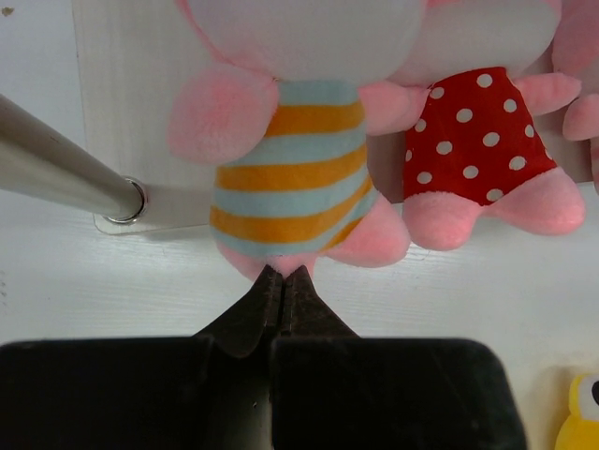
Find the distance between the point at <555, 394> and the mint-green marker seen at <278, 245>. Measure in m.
I don't see any mint-green marker in this image.
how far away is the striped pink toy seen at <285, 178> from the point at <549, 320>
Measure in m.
0.342 m.
